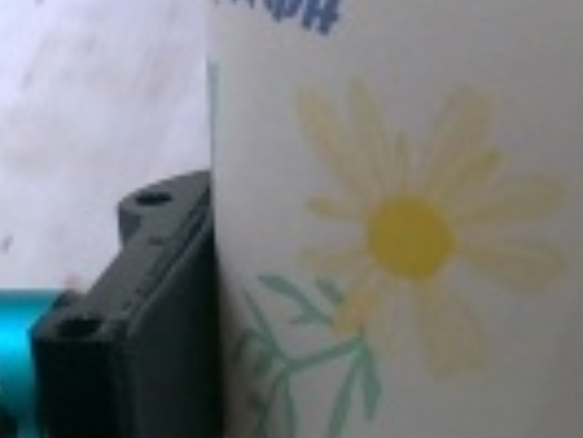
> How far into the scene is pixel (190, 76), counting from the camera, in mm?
It's 223 mm away.
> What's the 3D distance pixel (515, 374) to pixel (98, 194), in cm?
Approximately 15.9 cm.
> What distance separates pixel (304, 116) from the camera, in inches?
2.4 in from the camera.
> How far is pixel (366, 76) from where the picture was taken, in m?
Estimated at 0.058 m.
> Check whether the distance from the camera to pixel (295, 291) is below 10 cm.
Yep
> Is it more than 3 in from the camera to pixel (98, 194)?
Yep
